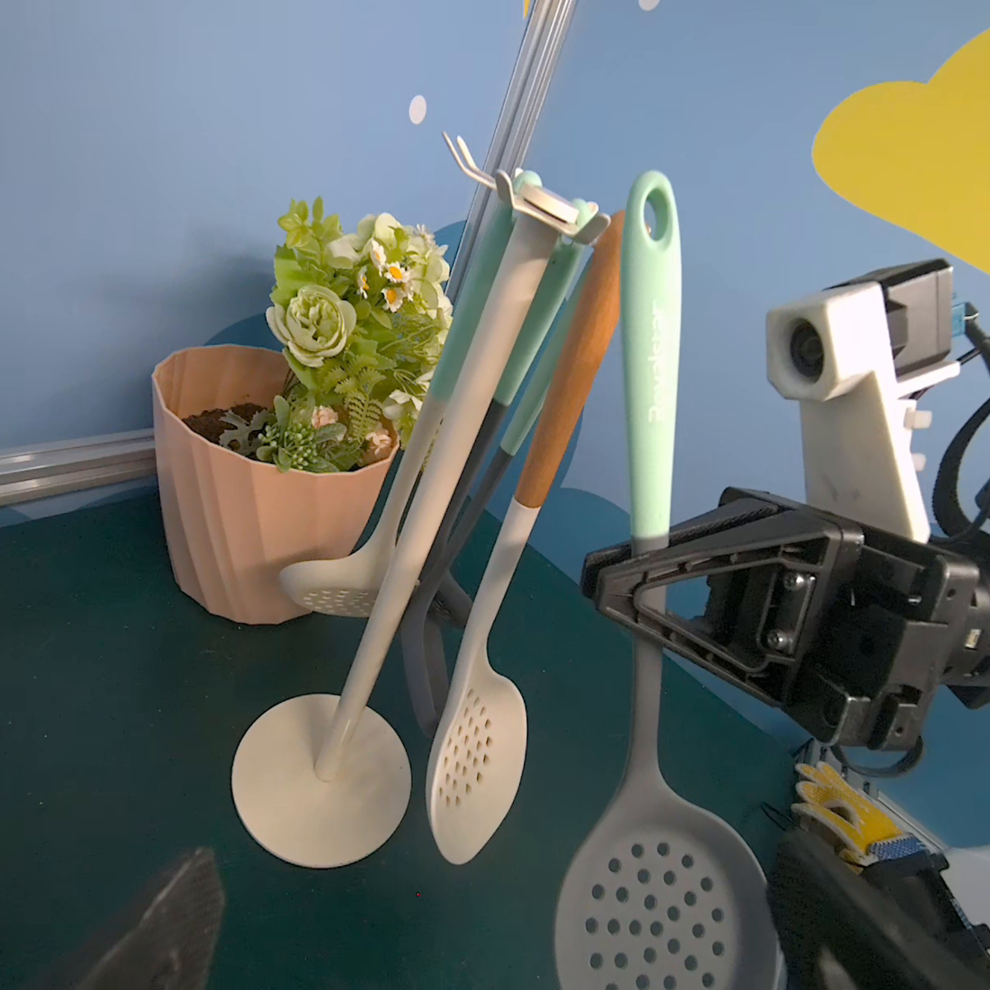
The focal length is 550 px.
### Need to know: does aligning with the rack located at (x=307, y=814) require a leftward move of the jaws? Write 1 for yes and 0 for no.
1

### Need to know: does aligning with the skimmer located at (x=651, y=386) require a leftward move of the jaws? Write 1 for yes and 0 for no.
0

### Is the gripper going to be short of the rack located at (x=307, y=814) even after moving 10 centimetres in the direction it points? Write 1 for yes and 0 for no.
1

### gripper pushed 23 centimetres where it points... still short of the skimmer located at (x=651, y=386)? Write 1 for yes and 0 for no.
0

